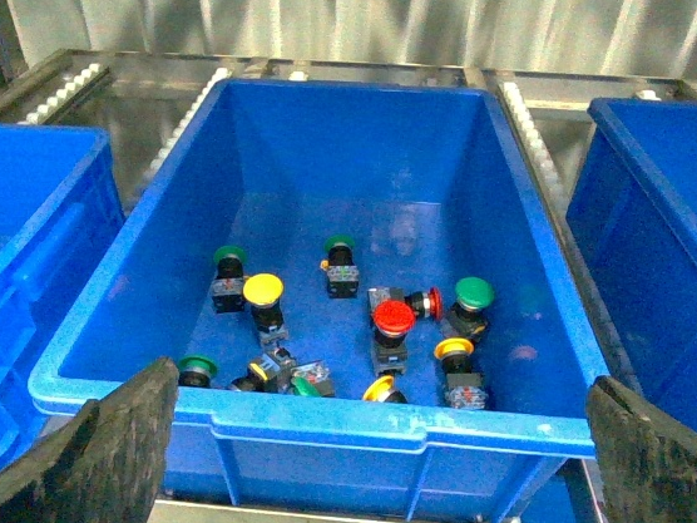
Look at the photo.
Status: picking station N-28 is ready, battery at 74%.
Operator: Quick sanity check: the red button at (393, 317) more than 13 inches out from the camera? Format: JSON
Robot: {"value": true}
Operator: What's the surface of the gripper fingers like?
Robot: They are dark with a rough, streaky texture.
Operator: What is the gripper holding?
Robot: The gripper isn't holding anything.
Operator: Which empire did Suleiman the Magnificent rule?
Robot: The Ottoman Empire
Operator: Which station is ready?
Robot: Station N-28 is ready.
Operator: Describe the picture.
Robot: A blue bin holds scattered push-button switches with red, green and yellow caps, with other blue bins on either side and gripper fingers at the lower edges.
Operator: Estimate depth: the yellow button at (262, 291). (Unit: inches) Format: JSON
Robot: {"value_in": 20.1}
